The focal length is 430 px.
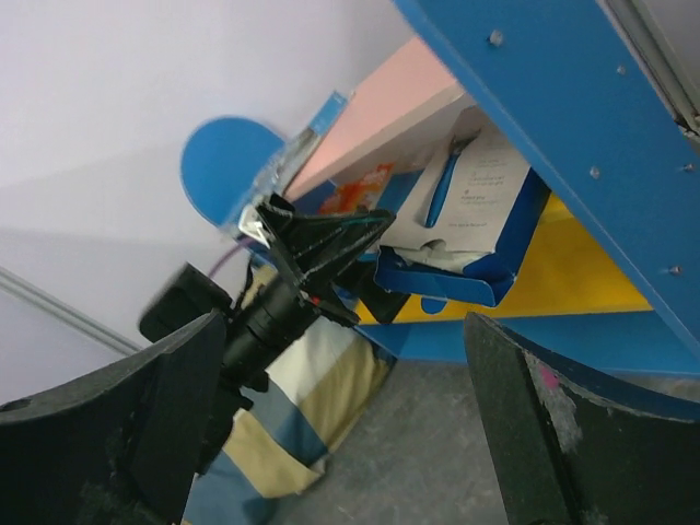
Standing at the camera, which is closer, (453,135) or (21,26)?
(453,135)

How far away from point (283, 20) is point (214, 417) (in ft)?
1.916

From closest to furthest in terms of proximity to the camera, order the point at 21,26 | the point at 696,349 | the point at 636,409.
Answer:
the point at 636,409 → the point at 696,349 → the point at 21,26

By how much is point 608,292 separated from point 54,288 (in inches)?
43.26

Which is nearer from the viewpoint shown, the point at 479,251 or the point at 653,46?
the point at 479,251

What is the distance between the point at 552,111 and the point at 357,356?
60.3 centimetres

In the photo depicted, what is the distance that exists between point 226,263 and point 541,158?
75.8cm

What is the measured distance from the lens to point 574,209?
31.5cm

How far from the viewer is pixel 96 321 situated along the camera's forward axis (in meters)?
1.042

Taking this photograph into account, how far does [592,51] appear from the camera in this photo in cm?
34.7

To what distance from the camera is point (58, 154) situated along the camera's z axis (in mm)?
801

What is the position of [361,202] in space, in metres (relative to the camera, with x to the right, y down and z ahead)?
(0.019, -0.086, 0.607)

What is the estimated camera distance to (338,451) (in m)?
0.804

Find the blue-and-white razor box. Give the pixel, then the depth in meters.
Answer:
(470, 202), 0.361 meters

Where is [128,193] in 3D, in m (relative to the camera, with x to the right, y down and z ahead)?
(-0.437, -0.140, 0.845)

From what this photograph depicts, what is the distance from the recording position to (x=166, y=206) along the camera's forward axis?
859 mm

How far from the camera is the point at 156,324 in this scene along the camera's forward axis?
0.348m

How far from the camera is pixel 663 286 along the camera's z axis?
1.179 ft
